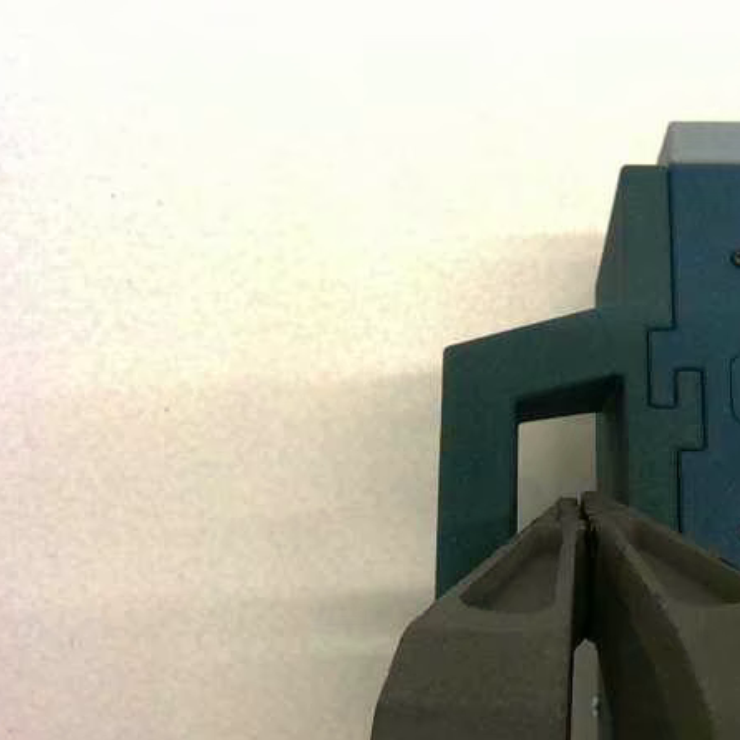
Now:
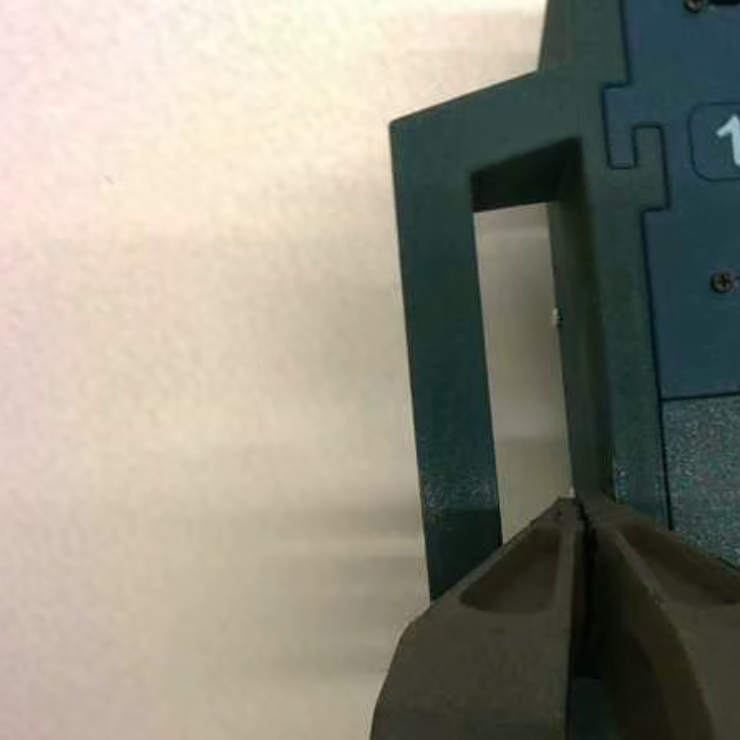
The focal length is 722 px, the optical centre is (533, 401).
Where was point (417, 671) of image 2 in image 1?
on the gripper
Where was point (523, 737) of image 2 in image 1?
on the gripper
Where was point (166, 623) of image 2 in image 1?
out of view
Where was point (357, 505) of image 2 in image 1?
hidden
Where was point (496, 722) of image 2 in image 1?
on the gripper
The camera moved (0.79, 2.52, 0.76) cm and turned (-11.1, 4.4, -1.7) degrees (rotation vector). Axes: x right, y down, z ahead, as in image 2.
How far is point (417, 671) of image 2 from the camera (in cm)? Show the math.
Same point in image 1: it moves with the camera, so can't triangulate
Estimated depth ≈ 7.4 cm
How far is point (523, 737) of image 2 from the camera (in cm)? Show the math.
Same point in image 1: it moves with the camera, so can't triangulate
Estimated depth ≈ 6.9 cm
